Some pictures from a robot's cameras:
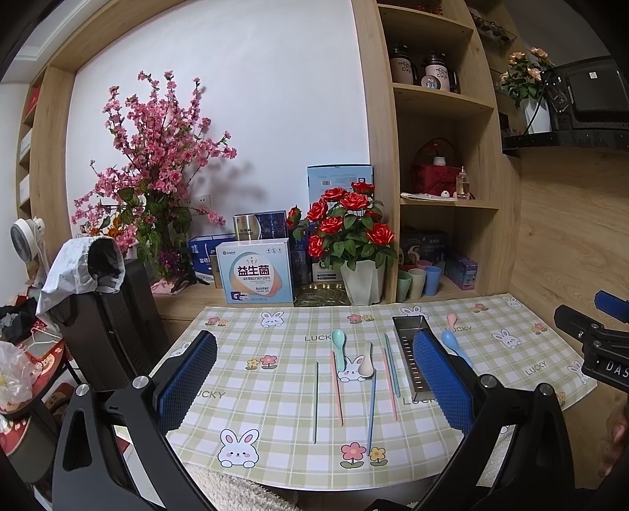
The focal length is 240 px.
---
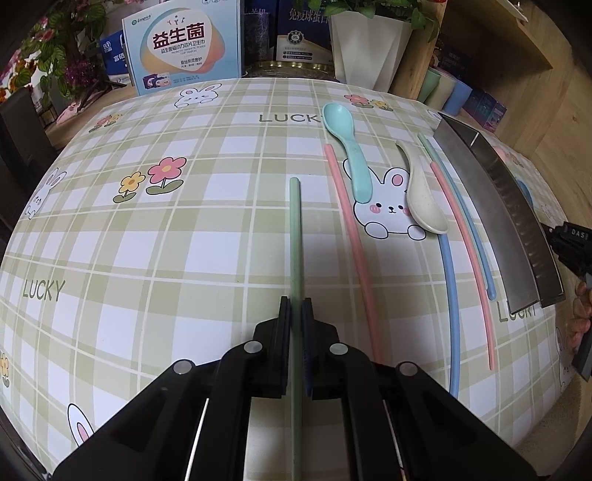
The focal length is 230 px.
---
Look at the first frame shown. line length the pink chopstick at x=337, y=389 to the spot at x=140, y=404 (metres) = 0.480
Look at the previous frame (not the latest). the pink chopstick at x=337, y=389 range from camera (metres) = 0.462
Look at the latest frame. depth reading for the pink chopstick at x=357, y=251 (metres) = 0.155
